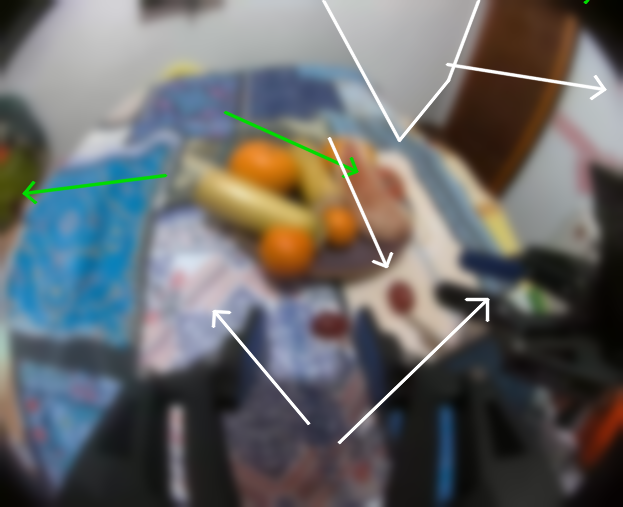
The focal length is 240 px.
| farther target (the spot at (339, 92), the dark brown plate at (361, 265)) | The spot at (339, 92) |
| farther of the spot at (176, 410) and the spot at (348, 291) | The spot at (348, 291) |
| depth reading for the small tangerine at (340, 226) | 7.8 inches |
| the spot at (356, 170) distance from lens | 8.3 inches |
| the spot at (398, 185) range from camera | 8.7 inches |
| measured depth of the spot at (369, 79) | 50.2 inches |
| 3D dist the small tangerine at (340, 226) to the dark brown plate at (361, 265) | 1.4 inches |
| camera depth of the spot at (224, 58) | 33.5 inches |
